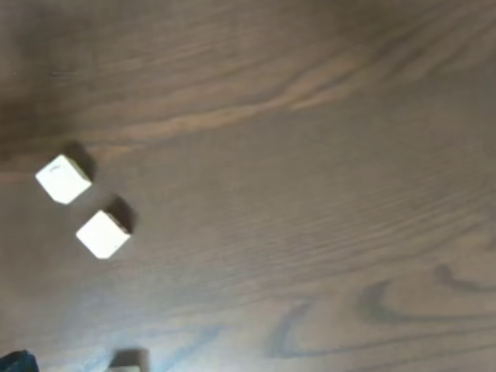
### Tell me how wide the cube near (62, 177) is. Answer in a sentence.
Width-wise, the cube near (62, 177) comes in at 3.6 centimetres.

